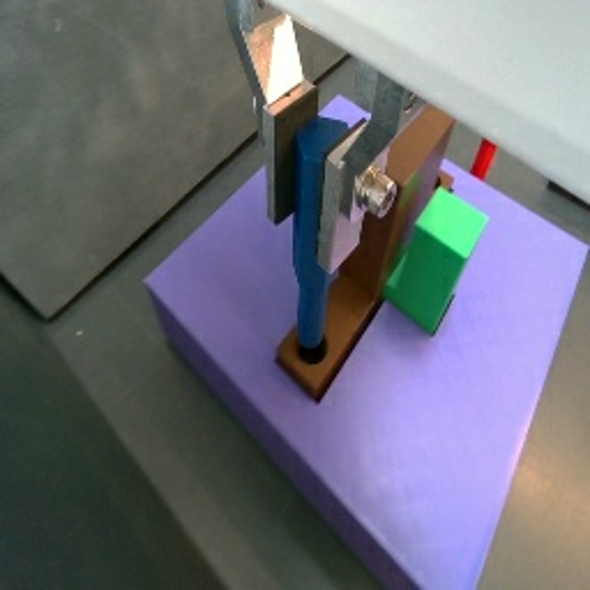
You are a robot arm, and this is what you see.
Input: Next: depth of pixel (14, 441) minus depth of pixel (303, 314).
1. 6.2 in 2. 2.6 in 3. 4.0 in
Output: 2
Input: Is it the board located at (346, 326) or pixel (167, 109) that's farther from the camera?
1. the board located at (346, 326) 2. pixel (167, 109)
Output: 2
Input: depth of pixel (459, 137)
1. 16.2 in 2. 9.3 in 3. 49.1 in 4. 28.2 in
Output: 1
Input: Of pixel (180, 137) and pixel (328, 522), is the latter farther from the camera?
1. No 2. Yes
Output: 1
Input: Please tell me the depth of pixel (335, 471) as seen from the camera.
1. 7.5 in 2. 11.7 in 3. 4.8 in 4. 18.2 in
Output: 1
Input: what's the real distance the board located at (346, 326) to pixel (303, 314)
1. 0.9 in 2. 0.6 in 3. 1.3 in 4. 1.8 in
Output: 4
